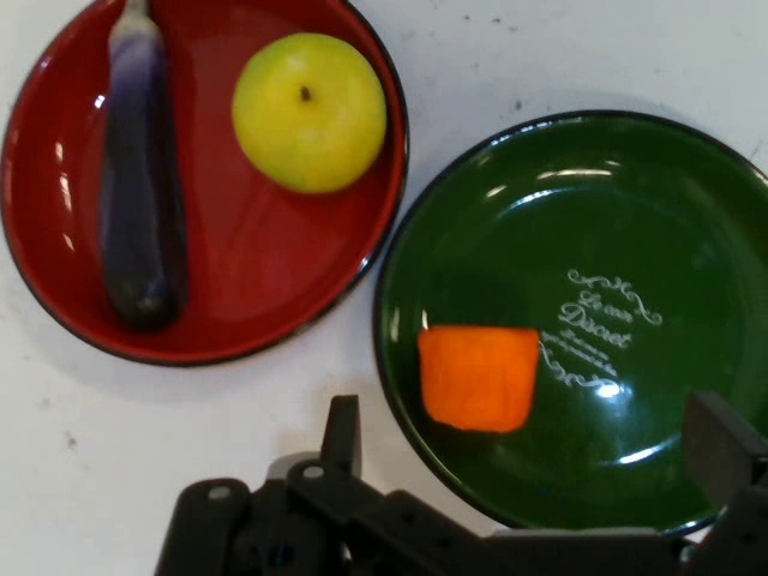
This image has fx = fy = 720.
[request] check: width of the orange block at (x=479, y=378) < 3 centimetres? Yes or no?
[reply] no
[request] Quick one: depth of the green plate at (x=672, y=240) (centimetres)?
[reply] 40.1 centimetres
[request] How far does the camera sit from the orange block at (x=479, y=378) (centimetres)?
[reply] 34.6 centimetres
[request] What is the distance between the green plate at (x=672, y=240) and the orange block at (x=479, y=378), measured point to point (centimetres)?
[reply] 14.3 centimetres
